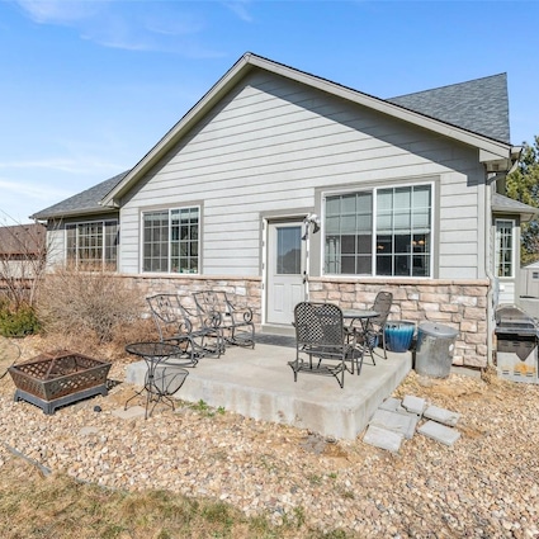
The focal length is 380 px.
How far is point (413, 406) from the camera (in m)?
4.543
